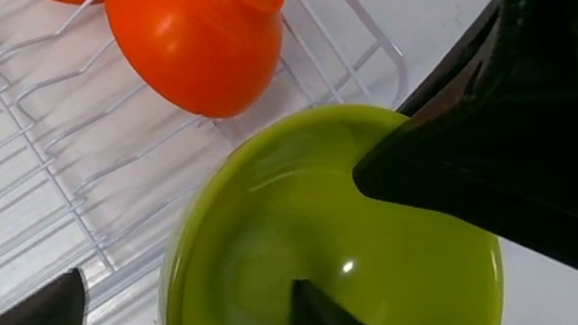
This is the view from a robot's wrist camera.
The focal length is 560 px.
- How far ahead along the tool axis is the lime bowl at pixel <283, 215> from the TCP? Roughly is fine.
- Roughly 0.05 m.
- How far ahead along the tool axis is the rack at pixel <47, 165> from the TCP? Roughly is fine.
- Roughly 0.19 m.
- How far ahead along the tool axis is the orange bowl at pixel <193, 0> from the TCP? Roughly is fine.
- Roughly 0.18 m.
- Relative to the gripper, how far over to the left or right is the rack at pixel <47, 165>? Roughly is fine.
- Left: 0.11 m.
- Is the lime bowl at pixel <283, 215> leftward or rightward of the gripper?
- Right.
